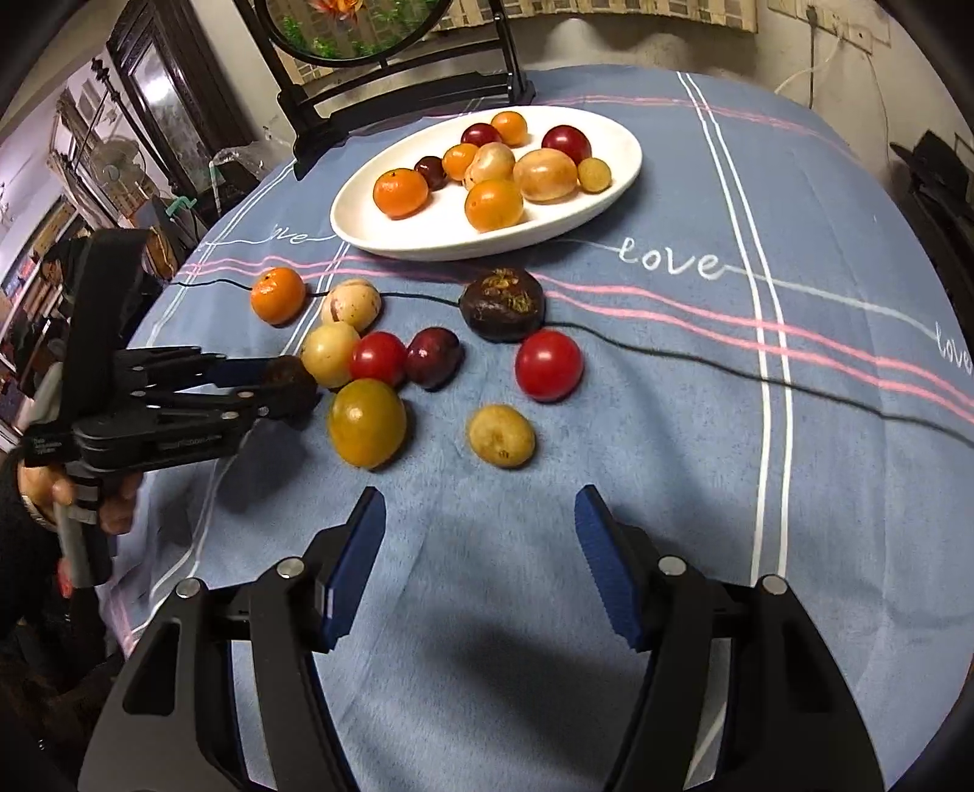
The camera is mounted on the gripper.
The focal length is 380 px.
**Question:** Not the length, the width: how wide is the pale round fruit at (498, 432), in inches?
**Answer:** 1.1 in

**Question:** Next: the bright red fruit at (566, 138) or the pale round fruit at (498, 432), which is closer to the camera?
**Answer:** the pale round fruit

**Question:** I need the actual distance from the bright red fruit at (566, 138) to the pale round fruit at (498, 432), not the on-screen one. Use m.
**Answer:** 0.231 m

